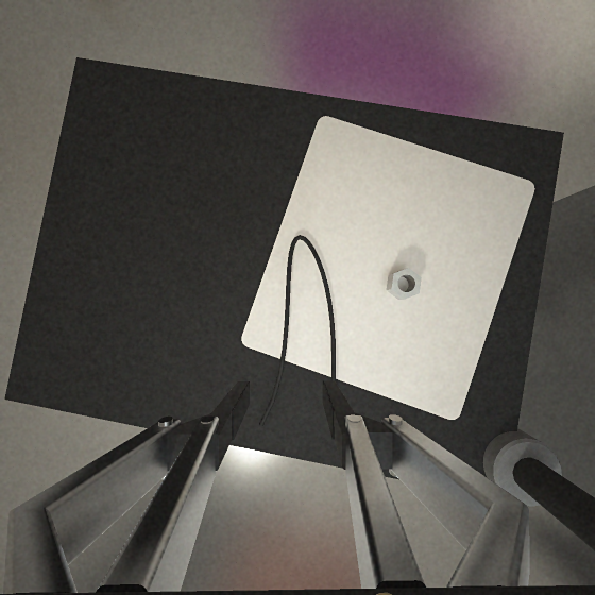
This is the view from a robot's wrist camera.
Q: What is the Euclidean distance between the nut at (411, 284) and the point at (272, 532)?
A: Approx. 1.308 m.
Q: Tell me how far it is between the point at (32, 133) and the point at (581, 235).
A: Approx. 2.073 m.
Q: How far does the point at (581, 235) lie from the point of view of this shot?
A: Approx. 0.446 m.
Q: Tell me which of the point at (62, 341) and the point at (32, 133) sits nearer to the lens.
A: The point at (62, 341).
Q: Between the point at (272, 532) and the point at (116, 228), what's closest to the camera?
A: The point at (116, 228).
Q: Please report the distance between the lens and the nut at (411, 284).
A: Approx. 0.322 m.
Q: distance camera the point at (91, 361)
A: Approx. 0.340 m.
